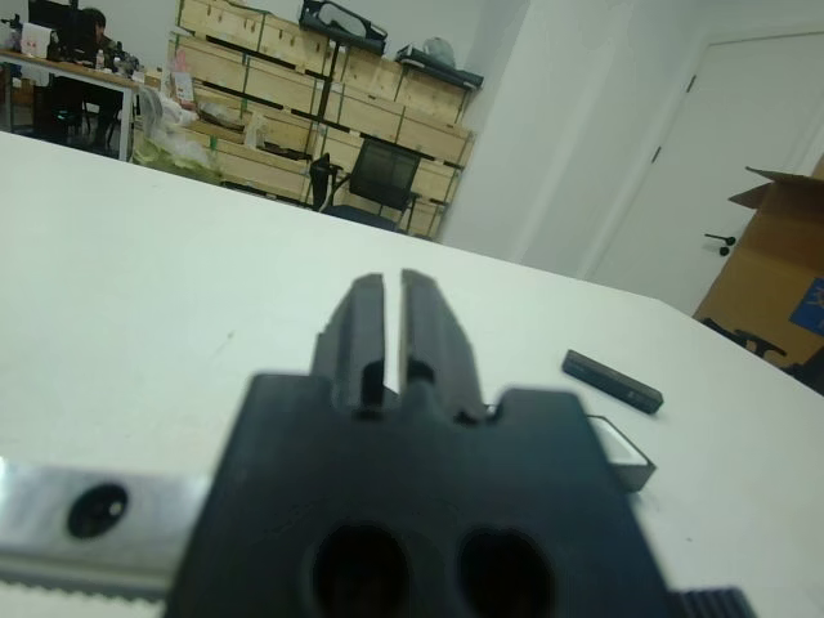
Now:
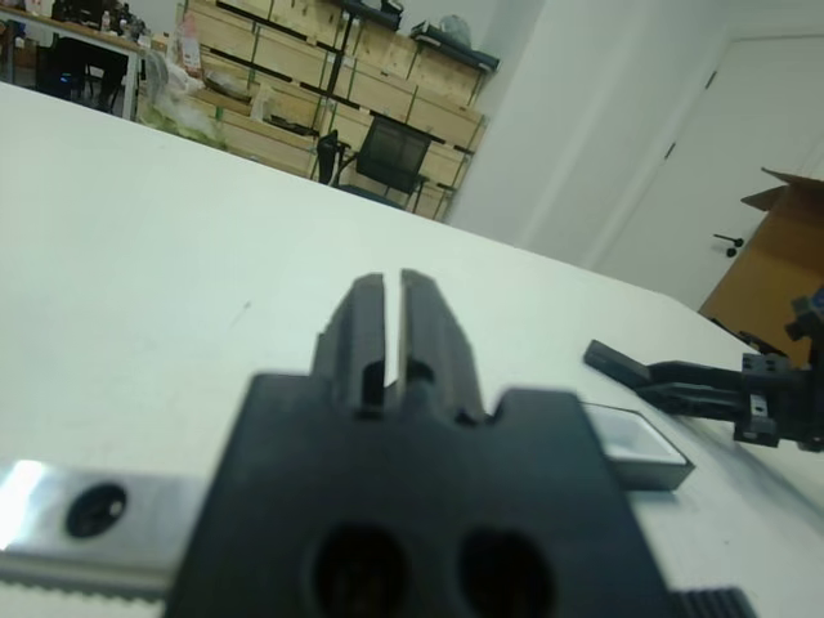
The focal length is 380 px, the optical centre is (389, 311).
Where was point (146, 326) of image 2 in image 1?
[137, 360]
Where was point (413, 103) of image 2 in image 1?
[402, 123]
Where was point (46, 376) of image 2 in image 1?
[47, 411]
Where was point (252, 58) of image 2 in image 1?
[244, 89]
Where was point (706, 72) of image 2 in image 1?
[686, 77]
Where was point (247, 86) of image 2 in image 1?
[240, 116]
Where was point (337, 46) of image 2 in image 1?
[326, 73]
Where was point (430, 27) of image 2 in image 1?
[414, 50]
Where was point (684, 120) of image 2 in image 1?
[668, 125]
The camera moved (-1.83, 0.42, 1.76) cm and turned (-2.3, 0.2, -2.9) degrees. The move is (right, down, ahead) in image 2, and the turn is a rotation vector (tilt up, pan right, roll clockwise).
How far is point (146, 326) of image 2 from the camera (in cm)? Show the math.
Match in image 1: (137, 360)
Lens distortion: small
With the camera's turn undone = (137, 360) rotated by (2.3, -0.2, 2.9) degrees = (134, 332)
Shift in x = 134 - 146 = -12 px
Pixels from centre = 134 - 389 = -255 px
Depth = (focal length × move right - pixels from centre × move ahead) / shift = (380 × (-1.83) - (-255) × 1.76) / (-12) = (-695.4 - (-448.8)) / (-12) = -246.6 / (-12) = 20.6 cm
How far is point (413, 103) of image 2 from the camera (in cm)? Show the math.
Match in image 1: (402, 123)
Lens distortion: small
With the camera's turn undone = (402, 123) rotated by (2.3, -0.2, 2.9) degrees = (411, 105)
Shift in x = 411 - 413 = -2 px, too small to triangulate
Depth ≈ 269.9 cm
